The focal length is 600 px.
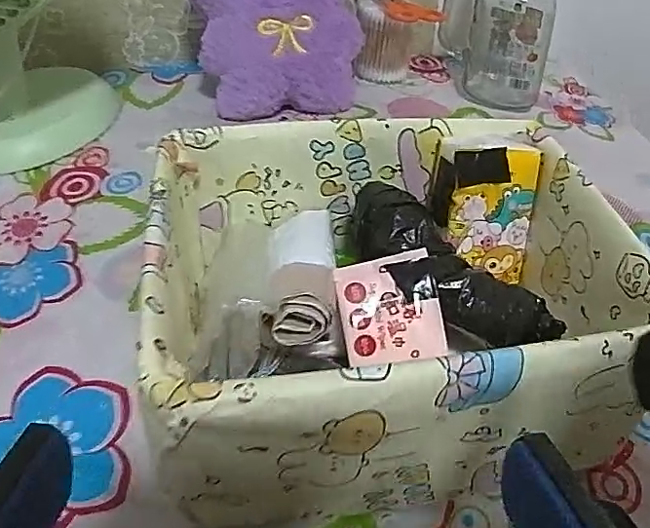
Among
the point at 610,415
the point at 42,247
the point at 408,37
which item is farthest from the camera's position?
the point at 408,37

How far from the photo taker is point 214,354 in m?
0.209

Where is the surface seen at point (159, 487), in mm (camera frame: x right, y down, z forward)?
(-70, 96, 237)

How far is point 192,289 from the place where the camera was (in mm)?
257

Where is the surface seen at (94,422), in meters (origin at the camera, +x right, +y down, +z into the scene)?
(-0.108, 0.075, 0.260)

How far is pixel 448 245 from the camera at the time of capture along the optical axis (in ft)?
0.872

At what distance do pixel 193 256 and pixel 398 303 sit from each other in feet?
0.324

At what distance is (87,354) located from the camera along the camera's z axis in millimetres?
290

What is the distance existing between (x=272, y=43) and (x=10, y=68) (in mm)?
217

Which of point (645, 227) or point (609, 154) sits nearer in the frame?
point (645, 227)

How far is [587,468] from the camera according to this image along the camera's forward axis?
25.3 centimetres

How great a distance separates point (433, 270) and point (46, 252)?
0.794 feet

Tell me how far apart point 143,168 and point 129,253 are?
0.327 feet

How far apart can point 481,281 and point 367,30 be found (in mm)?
358

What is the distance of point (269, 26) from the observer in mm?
449

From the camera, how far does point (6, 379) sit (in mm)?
272

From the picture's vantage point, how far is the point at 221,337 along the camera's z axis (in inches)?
8.12

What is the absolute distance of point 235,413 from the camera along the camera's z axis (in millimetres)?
158

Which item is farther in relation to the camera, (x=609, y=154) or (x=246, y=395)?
(x=609, y=154)

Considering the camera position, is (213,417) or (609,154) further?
(609,154)

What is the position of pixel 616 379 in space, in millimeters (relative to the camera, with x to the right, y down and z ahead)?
(104, 40, 192)

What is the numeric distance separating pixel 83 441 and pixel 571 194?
0.254 metres

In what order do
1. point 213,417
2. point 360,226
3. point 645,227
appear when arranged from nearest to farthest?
point 213,417
point 360,226
point 645,227
